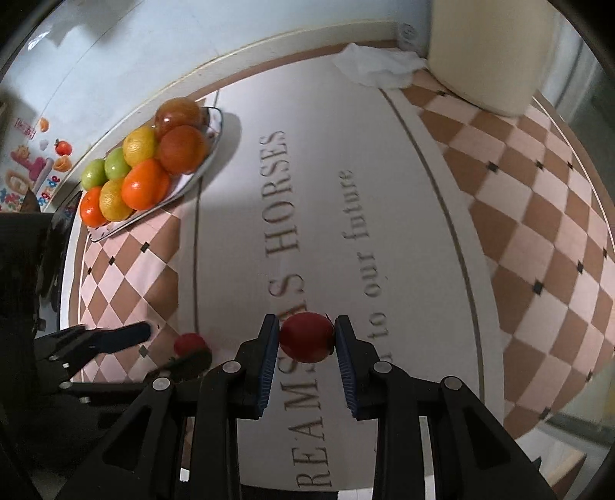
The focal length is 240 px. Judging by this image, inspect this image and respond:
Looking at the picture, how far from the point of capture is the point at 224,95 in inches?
11.25

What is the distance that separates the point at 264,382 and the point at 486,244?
184 millimetres

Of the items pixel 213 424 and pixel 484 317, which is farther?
pixel 484 317

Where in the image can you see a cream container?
[488, 54]

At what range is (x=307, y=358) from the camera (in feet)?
0.40

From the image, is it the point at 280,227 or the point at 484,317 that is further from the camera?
the point at 280,227

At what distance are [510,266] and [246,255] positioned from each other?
22.3cm

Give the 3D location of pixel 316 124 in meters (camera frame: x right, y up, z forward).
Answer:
(0.011, 0.143, 0.220)

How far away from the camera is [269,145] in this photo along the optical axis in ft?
0.74

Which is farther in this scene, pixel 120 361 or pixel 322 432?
pixel 120 361

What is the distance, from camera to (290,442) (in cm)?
14.5

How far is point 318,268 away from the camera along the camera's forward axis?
17.8 centimetres

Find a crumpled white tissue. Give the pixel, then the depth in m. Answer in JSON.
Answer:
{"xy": [379, 64], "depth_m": 0.220}

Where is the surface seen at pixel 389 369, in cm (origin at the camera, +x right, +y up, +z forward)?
(2.9, -3.8, 7.4)

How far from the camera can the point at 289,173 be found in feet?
0.69

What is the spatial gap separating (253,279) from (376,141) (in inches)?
6.61

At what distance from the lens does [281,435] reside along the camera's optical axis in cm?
14.7

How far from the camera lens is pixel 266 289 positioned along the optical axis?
0.18 m

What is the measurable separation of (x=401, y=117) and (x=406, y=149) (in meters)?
0.05
